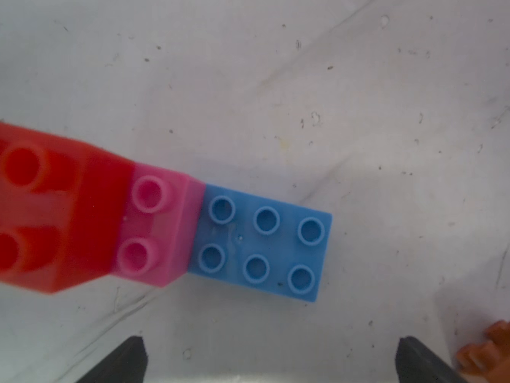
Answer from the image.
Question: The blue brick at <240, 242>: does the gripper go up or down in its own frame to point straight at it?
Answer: Shift up.

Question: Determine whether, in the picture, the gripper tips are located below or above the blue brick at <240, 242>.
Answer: The gripper tips appear below the blue brick at <240, 242> in the picture.

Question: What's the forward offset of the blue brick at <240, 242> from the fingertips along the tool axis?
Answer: That'd be 1.5 cm.

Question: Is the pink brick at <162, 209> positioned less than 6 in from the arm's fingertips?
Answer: yes

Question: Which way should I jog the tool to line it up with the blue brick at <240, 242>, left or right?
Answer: For the blue brick at <240, 242>, it's left.

